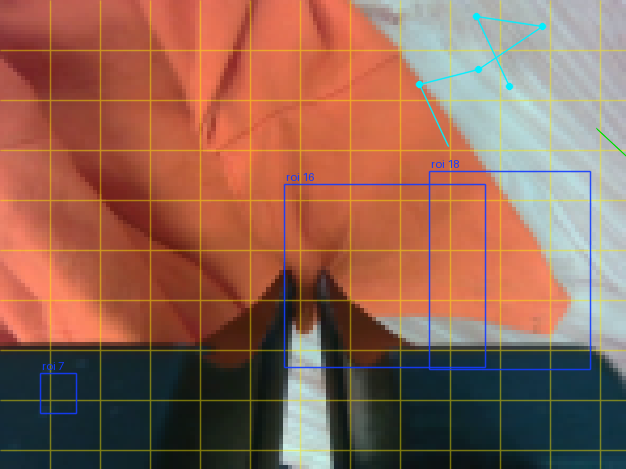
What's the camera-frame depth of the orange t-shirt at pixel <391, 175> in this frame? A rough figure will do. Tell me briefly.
About 138 millimeters.
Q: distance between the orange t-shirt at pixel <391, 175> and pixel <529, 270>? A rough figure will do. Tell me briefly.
Roughly 82 millimeters.
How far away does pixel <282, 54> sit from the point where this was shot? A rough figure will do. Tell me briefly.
Pixel <282, 54> sits about 113 millimeters away.
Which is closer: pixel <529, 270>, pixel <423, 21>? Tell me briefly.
Pixel <423, 21>.
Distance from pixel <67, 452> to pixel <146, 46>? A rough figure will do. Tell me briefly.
It's about 117 millimeters.
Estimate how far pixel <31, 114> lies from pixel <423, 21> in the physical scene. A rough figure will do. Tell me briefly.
Roughly 122 millimeters in a straight line.
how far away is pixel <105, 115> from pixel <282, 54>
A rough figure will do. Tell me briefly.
They're about 59 millimeters apart.
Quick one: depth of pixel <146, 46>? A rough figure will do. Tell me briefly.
114 millimeters from the camera.
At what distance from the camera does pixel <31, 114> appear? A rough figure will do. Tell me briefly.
Approximately 90 millimeters.
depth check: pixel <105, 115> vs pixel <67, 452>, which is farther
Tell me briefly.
The farther one is pixel <105, 115>.
